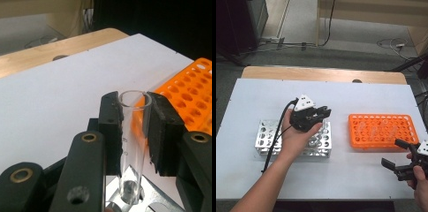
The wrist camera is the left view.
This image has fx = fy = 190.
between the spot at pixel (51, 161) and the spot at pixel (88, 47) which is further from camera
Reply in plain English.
Checking the spot at pixel (51, 161) against the spot at pixel (88, 47), the farther from the camera turns out to be the spot at pixel (88, 47).
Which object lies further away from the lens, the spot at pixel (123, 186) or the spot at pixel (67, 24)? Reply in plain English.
Of the two, the spot at pixel (123, 186) and the spot at pixel (67, 24), the farther is the spot at pixel (67, 24).
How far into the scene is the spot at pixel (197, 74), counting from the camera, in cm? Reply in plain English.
The camera is separated from the spot at pixel (197, 74) by 31.7 cm.
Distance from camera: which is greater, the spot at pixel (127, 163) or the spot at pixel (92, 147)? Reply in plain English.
Of the spot at pixel (127, 163) and the spot at pixel (92, 147), the more remote from the camera is the spot at pixel (127, 163).
